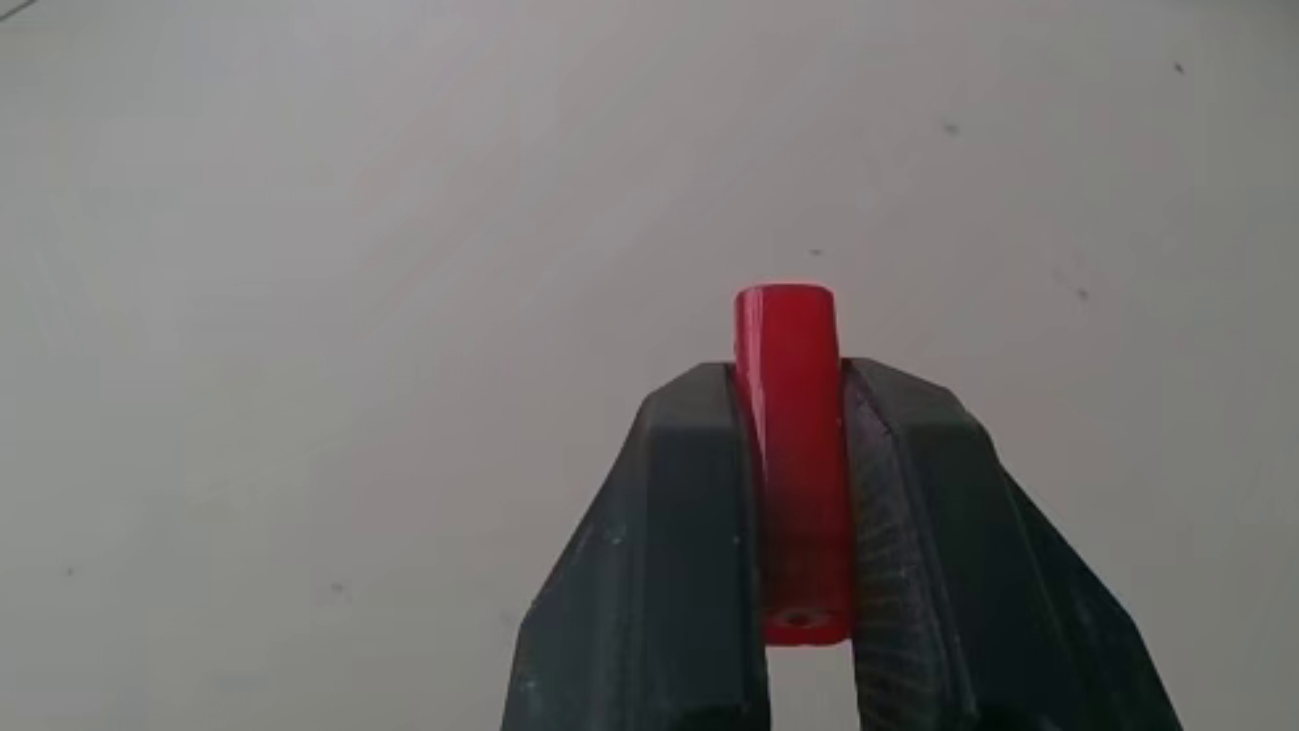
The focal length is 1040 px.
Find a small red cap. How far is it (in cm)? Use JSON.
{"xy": [790, 474], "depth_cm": 8.8}
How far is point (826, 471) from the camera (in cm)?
8.8
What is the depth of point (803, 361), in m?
0.094
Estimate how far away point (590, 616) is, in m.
0.065
